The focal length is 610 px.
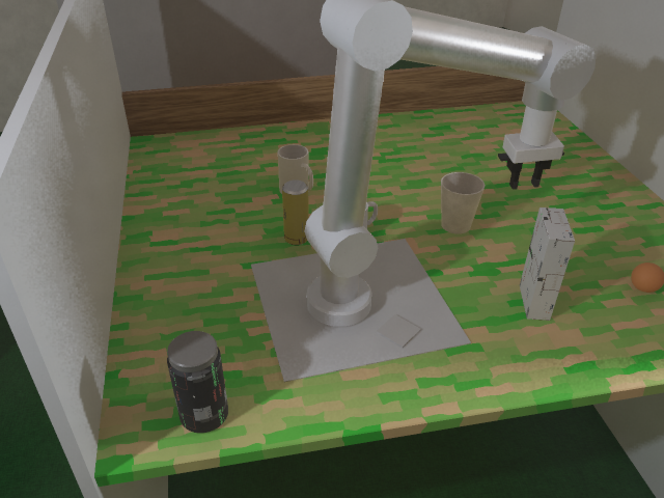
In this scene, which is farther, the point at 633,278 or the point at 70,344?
the point at 633,278

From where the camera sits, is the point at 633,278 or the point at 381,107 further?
the point at 381,107

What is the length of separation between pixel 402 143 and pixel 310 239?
701 mm

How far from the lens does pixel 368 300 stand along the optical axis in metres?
1.116

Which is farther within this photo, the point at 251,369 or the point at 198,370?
the point at 251,369

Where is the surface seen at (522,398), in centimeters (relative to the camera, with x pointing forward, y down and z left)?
(98.9, 23.9, -30.3)

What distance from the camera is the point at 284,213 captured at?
1.262 meters

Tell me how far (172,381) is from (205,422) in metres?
0.089

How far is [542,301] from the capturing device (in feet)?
3.624

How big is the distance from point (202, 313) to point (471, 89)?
3.679 ft

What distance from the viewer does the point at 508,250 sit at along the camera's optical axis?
129.6cm

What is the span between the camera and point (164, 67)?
1.906 meters

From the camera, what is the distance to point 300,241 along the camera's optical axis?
1293mm

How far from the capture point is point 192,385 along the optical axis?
85.3cm

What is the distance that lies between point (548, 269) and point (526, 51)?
1.185 feet

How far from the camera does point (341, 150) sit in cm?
92.8

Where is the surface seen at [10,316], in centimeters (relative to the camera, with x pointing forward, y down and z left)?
(65.5, 7.4, 34.9)
